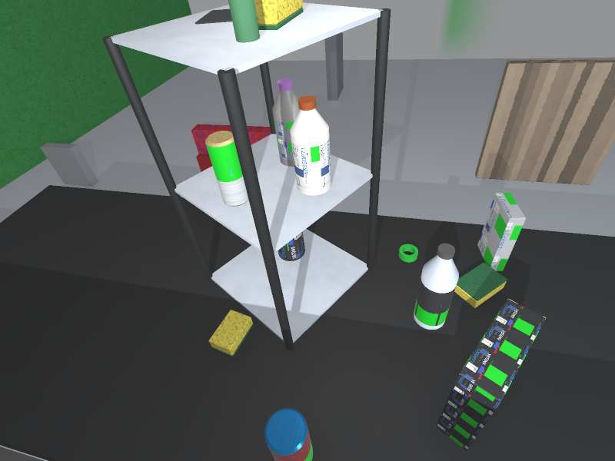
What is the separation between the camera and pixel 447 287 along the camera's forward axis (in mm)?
673

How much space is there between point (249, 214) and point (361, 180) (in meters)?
0.233

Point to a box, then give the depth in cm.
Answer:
(489, 373), 48.8 cm

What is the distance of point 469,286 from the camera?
80.9 cm

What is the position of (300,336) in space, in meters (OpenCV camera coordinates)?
(-0.015, 0.238, 0.786)

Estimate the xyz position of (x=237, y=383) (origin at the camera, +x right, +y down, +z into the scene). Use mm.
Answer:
(-142, 314, 719)

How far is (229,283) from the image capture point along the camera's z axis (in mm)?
910

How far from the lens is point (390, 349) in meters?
0.747

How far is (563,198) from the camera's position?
7.669ft

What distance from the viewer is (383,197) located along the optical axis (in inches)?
98.85

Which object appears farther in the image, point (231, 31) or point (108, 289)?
point (108, 289)

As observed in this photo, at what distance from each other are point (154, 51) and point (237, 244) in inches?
24.50

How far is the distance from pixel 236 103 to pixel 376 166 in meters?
0.373

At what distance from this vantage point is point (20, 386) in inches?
29.70

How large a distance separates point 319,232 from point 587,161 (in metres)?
2.258

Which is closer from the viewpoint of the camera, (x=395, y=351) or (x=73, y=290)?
(x=395, y=351)

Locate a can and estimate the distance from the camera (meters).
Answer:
(227,167), 0.612 meters

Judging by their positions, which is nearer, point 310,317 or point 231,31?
point 231,31

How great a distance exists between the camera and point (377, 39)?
549 mm
